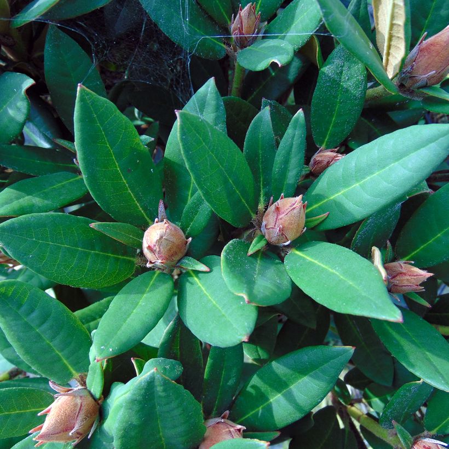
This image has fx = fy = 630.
Lengthwise, the brown scaly bud located at x=404, y=277 comes in at around 2.4cm.
Between the green stem located at x=237, y=80 and the green leaf located at x=115, y=161, the nearer to the camera turns out to be the green leaf.
The width across the green leaf located at x=115, y=161 works out to 3.4cm.
